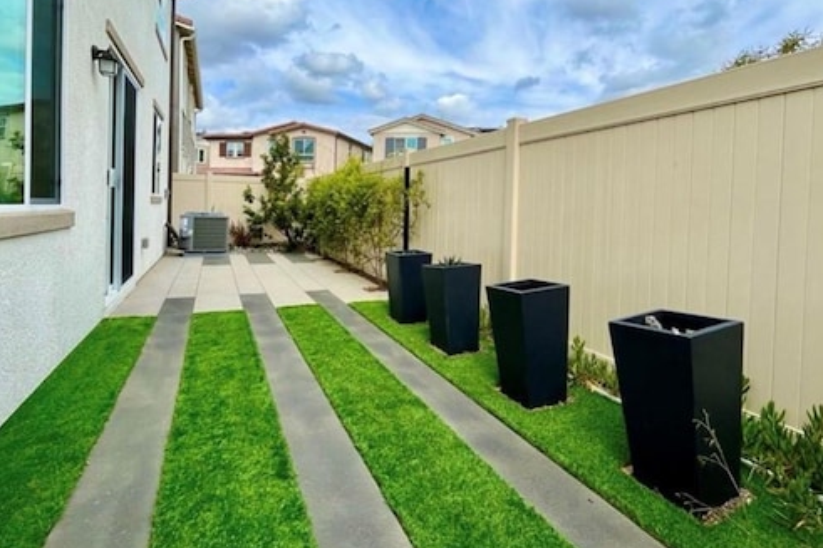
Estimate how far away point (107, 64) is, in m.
4.516
